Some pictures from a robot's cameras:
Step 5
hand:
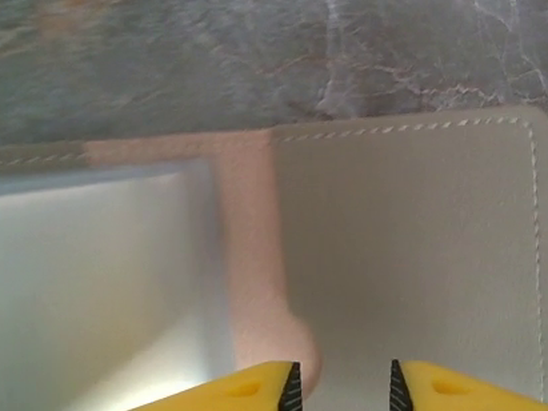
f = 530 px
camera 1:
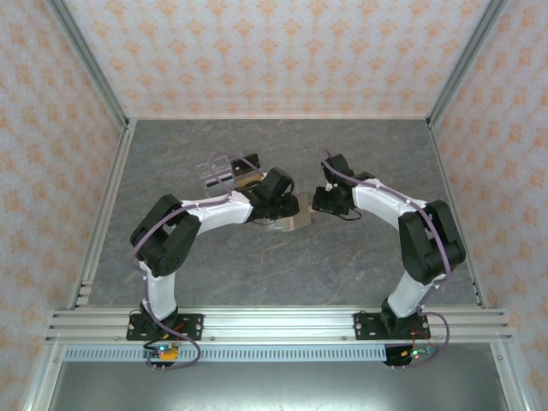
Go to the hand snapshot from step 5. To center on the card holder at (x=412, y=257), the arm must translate right.
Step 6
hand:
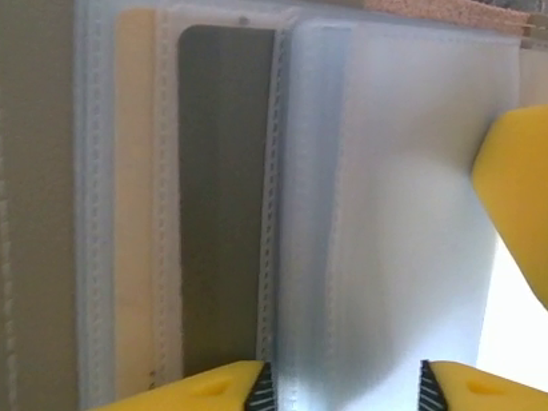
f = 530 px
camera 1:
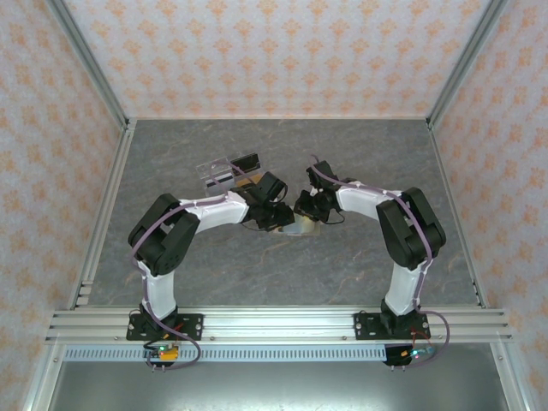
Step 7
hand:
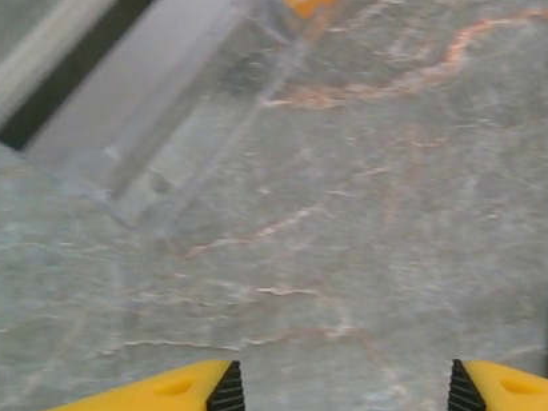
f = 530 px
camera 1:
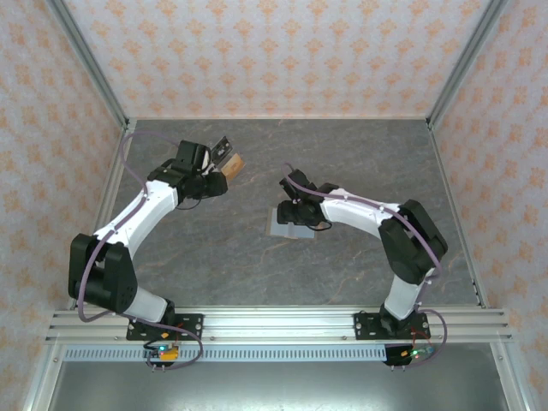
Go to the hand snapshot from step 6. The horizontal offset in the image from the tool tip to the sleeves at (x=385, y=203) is 0.7 centimeters to the right.
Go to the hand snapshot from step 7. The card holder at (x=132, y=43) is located 11.9 centimeters from the end effector's fingertips.
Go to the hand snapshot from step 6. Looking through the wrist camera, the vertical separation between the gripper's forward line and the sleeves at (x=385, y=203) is 2.6 centimeters up.
